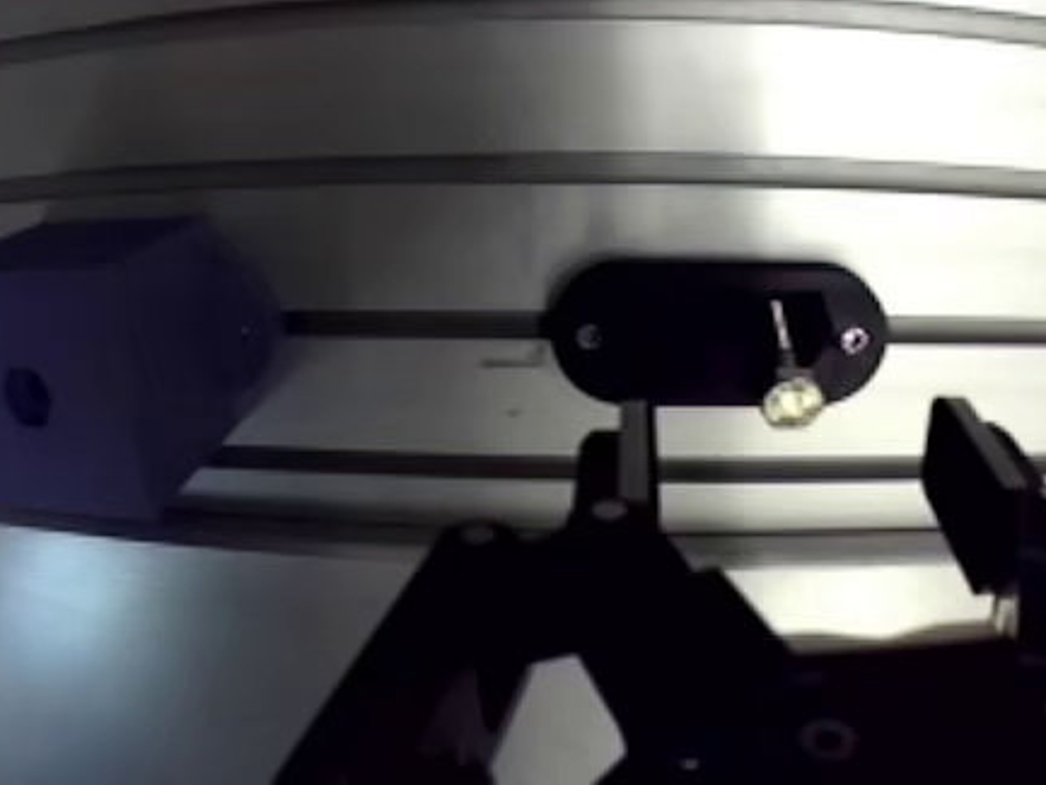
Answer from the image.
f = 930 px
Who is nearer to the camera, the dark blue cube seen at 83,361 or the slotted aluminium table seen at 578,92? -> The dark blue cube.
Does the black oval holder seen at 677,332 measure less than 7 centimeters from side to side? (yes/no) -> Yes.
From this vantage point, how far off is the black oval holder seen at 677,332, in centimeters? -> 27.7 centimeters.
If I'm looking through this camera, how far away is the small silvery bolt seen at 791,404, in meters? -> 0.246 meters.
